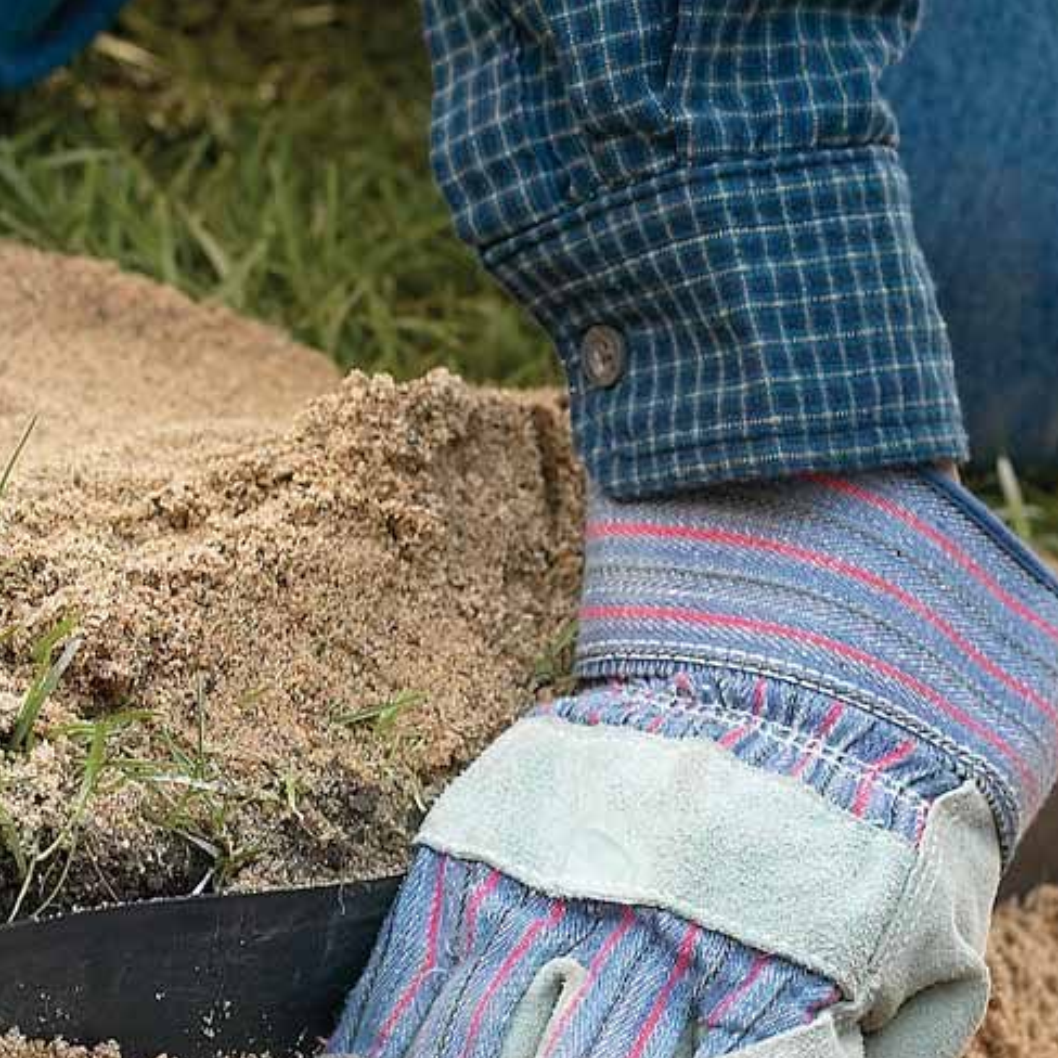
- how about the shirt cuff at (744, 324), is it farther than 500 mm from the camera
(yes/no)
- Yes.
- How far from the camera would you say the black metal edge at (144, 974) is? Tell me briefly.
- Estimated at 959 mm.
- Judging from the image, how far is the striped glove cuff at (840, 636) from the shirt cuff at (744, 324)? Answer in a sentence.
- My estimate is 77 mm.
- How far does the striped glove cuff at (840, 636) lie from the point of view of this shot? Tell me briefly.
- Around 994 mm.
